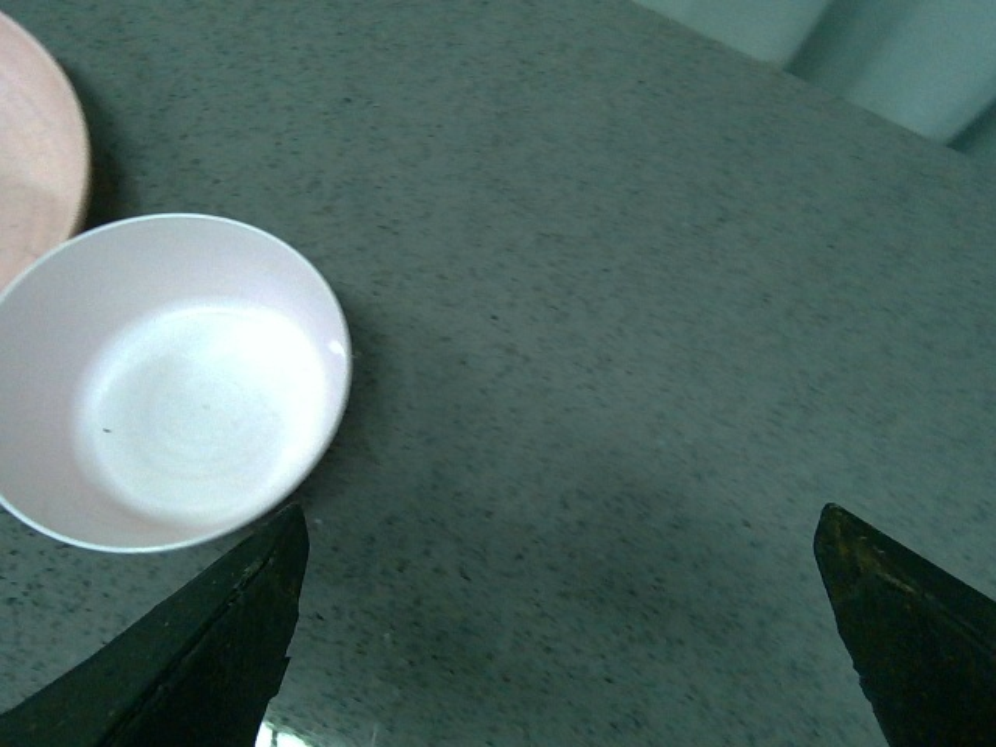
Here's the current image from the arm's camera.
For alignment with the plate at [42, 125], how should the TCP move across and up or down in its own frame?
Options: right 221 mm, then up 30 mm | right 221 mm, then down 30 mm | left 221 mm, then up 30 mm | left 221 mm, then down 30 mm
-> left 221 mm, then up 30 mm
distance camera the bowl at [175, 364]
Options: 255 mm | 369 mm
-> 255 mm
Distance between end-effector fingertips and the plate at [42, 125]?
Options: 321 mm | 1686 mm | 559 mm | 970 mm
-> 321 mm
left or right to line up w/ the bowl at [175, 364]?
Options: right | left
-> left
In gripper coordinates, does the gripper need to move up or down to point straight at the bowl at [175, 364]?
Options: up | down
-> down
